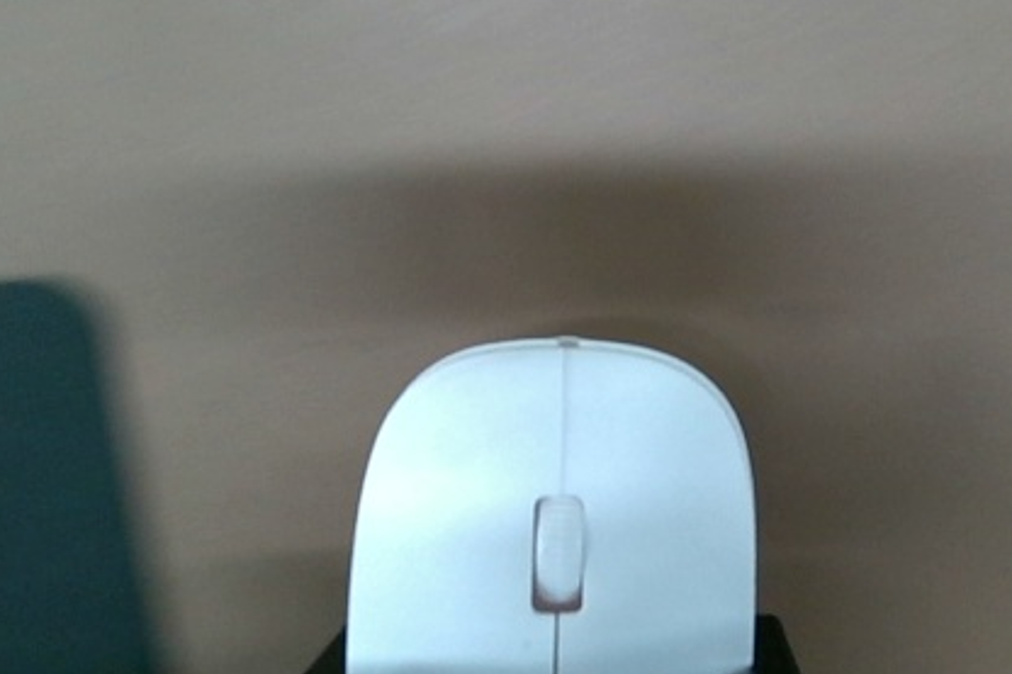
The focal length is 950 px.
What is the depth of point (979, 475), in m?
0.177
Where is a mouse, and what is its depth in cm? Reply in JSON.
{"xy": [553, 587], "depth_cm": 12.8}
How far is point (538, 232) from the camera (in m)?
0.163
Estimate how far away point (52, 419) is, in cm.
16.8
